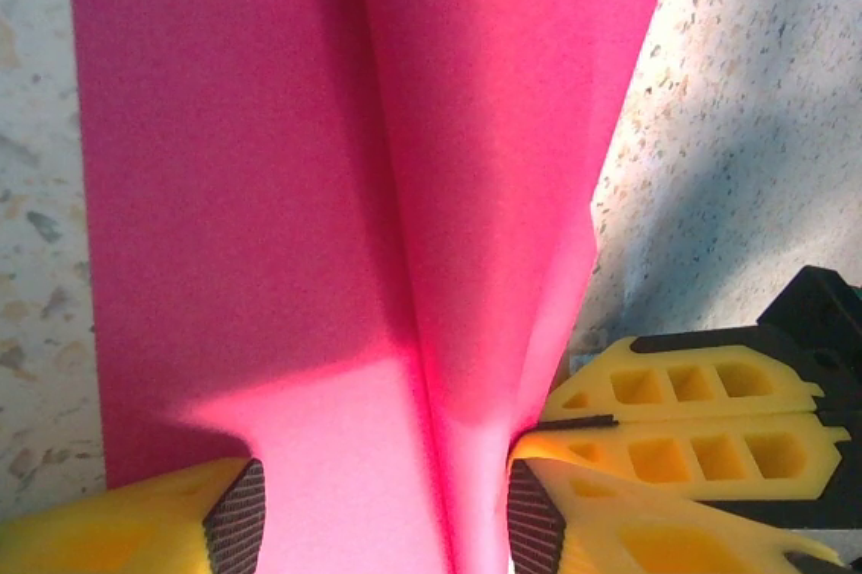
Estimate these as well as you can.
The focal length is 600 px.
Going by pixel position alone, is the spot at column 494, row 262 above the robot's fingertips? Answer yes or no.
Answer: yes
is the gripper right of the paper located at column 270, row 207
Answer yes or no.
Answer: yes
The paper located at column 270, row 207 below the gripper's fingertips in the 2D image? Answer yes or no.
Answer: no
